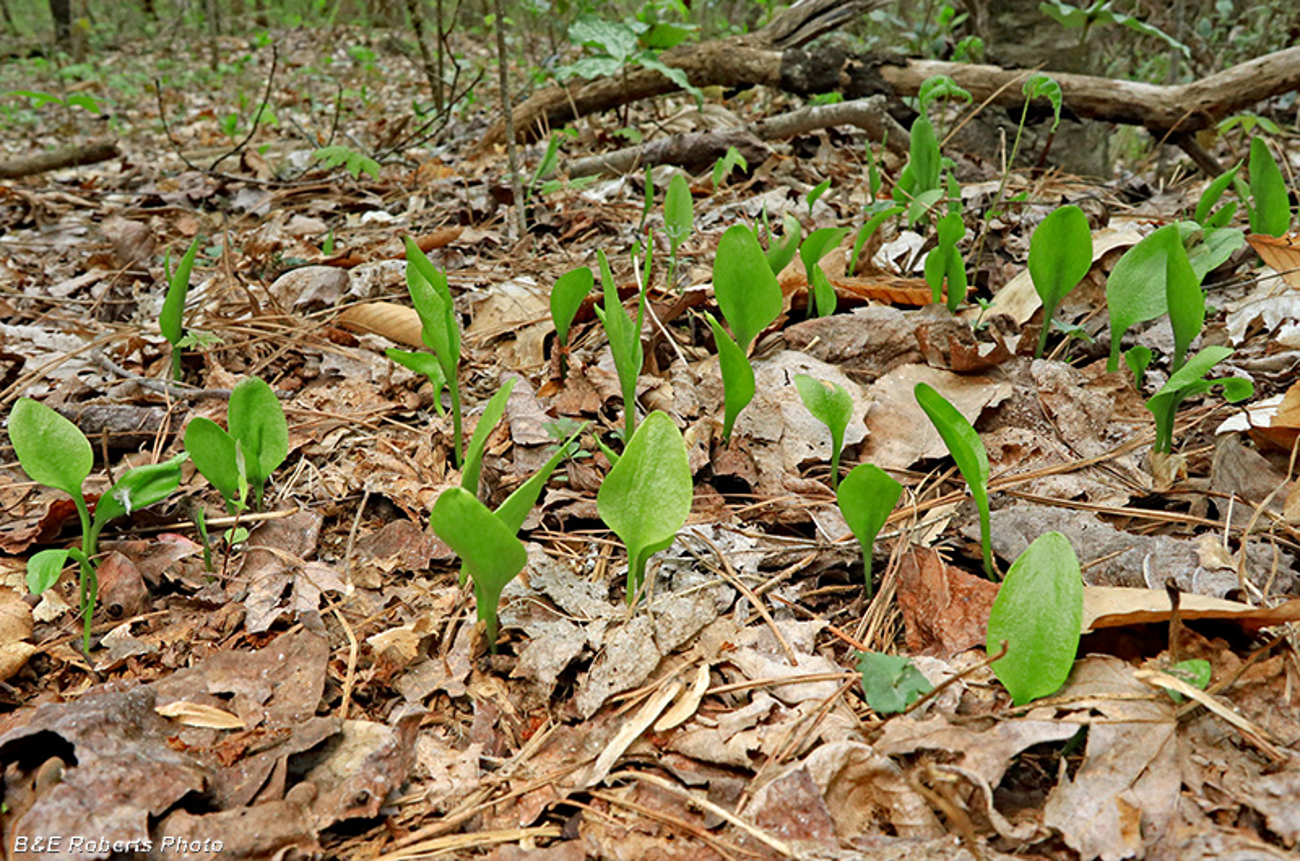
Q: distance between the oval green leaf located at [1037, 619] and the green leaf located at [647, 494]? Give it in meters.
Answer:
About 0.117 meters apart.
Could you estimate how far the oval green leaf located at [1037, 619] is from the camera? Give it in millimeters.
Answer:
Looks like 280 millimeters.
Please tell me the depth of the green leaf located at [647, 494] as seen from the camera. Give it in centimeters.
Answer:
About 32.3 centimeters.
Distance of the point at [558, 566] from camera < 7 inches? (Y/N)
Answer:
N
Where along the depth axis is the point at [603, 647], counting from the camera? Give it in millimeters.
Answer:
324 millimeters, roughly.
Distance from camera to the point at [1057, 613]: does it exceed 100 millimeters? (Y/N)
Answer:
Y
